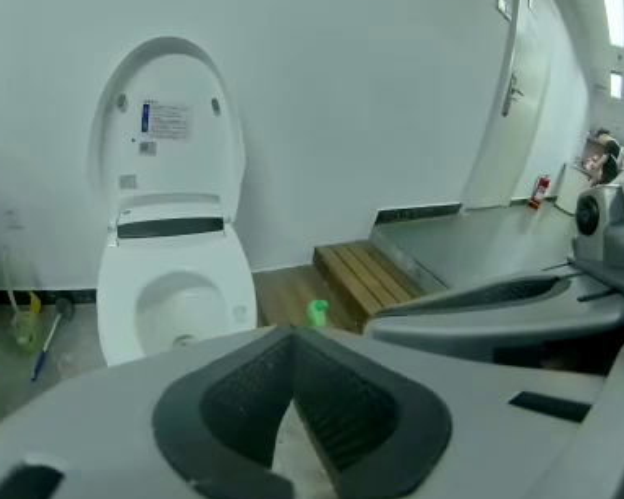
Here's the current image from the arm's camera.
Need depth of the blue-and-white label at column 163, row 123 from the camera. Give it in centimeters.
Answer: 53.6
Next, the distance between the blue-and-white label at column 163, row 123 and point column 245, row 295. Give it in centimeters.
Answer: 51.2
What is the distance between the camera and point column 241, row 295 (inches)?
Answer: 22.2
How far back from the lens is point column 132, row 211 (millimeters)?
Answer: 573
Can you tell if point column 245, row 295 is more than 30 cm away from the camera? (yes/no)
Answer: Yes
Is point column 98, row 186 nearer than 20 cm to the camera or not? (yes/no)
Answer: No
